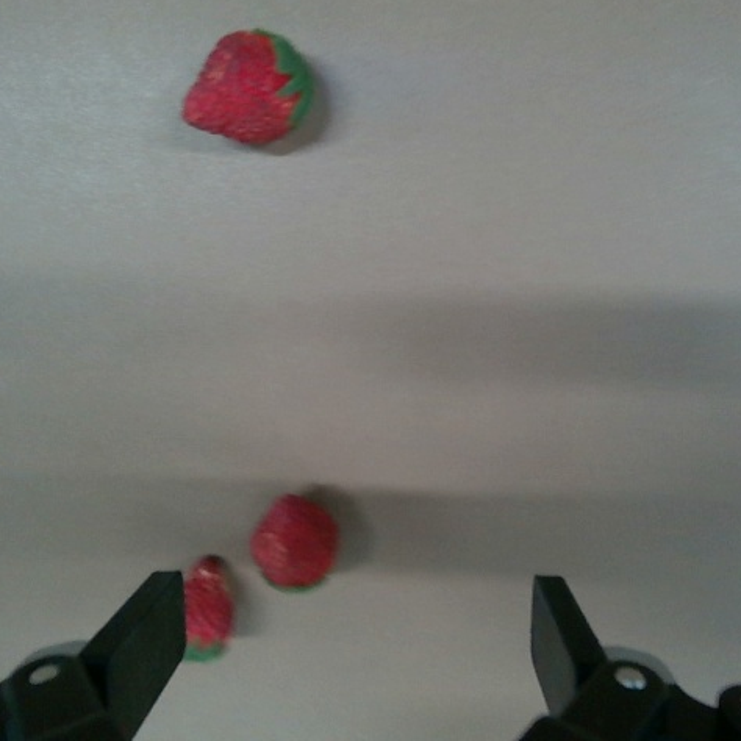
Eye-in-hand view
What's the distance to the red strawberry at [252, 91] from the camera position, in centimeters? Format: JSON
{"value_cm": 17.6}
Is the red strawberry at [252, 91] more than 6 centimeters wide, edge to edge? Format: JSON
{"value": false}
